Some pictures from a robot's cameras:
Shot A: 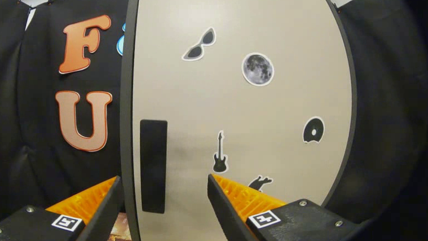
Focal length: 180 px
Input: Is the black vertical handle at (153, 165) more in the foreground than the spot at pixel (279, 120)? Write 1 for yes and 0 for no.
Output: 1
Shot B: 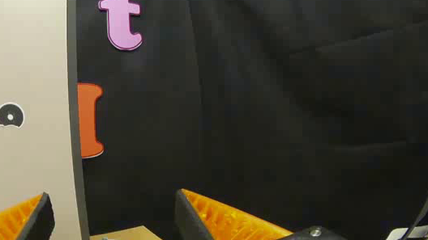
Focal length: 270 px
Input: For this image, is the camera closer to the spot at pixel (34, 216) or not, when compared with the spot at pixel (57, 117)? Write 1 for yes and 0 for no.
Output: 1
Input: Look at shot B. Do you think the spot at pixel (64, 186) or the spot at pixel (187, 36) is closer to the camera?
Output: the spot at pixel (64, 186)
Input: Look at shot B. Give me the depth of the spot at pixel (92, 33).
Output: It's about 33.5 inches away.
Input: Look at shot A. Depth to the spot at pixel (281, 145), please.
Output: Close to 10.0 inches.
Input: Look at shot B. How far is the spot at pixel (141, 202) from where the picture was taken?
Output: Roughly 42.2 inches.
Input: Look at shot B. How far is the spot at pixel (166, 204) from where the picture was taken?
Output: I'd say 45.9 inches.
